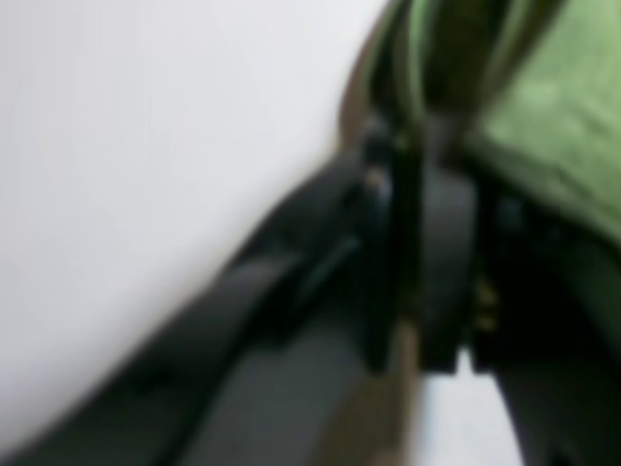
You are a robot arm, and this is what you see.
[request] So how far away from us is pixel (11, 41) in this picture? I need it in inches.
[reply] 4.9 in
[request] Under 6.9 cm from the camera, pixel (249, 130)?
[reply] nope
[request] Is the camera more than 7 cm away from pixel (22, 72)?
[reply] yep
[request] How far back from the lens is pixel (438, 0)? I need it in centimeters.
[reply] 11.0 cm
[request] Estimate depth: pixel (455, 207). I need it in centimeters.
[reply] 9.7 cm
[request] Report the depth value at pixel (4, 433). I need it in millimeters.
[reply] 130 mm
